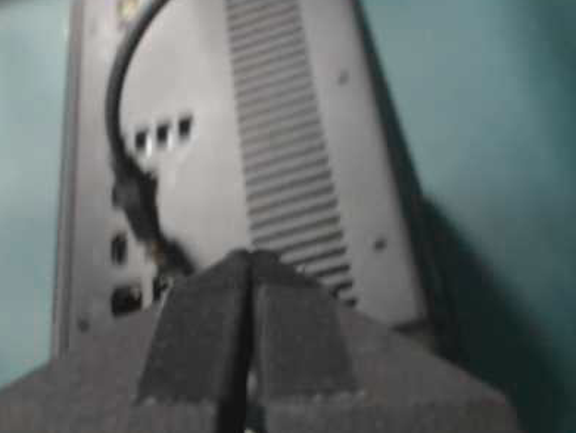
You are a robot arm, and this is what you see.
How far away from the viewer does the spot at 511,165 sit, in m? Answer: 0.495
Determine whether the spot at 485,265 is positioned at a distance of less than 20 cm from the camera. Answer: no
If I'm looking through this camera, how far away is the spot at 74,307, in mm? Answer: 290
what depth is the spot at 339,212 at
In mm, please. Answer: 277
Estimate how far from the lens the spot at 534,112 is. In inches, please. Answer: 20.1
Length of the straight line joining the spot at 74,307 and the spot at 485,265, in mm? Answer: 238
